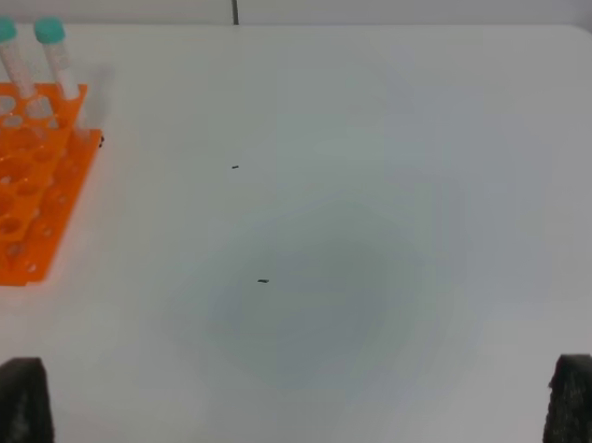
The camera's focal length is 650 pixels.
farther one between point (517, 30) and point (419, 329):
point (517, 30)
which farther point (336, 39) or point (92, 180):
point (336, 39)
depth at point (480, 14):
68.0 centimetres
